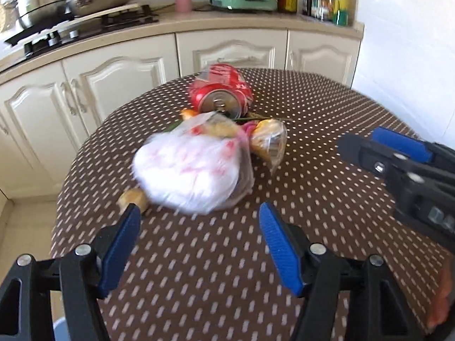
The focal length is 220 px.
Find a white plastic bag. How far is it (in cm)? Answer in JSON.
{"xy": [190, 168], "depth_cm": 17.3}
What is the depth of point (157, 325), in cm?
11.3
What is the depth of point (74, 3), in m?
0.588
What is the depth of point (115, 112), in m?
0.334
